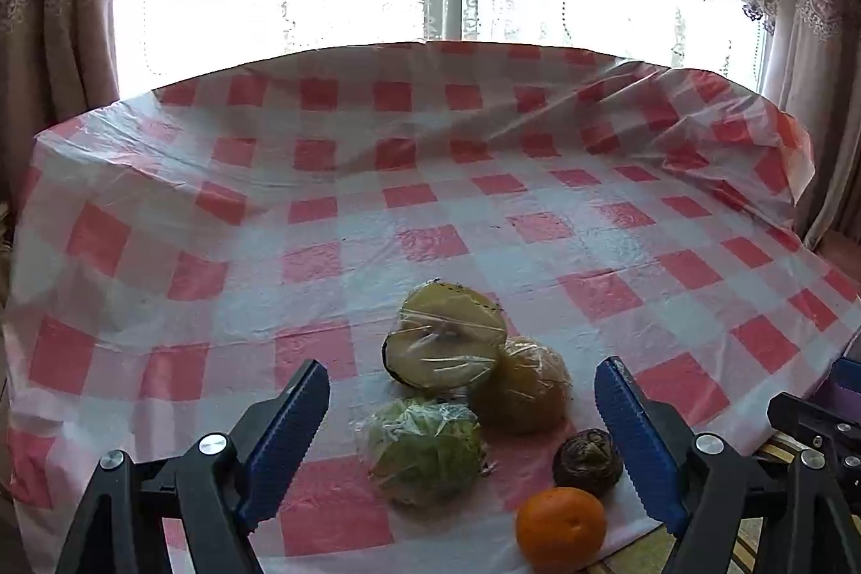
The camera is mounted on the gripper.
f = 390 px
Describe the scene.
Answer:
Several pieces of produce, some wrapped in clear plastic, sit together on a red and white checked cloth. Dark gripper jaws with blue pads reach in from the bottom. Behind the cloth is a bright window with curtains on both sides.
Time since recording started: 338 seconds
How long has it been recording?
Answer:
It has been recording for 338 seconds.
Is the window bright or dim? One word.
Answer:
Bright
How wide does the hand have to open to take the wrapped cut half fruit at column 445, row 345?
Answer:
The wrapped cut half fruit at column 445, row 345: about 0.059 metres.
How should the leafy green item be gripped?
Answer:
Close the jaws gently around its middle so the plastic doesn't tear and the leaves aren't crushed.
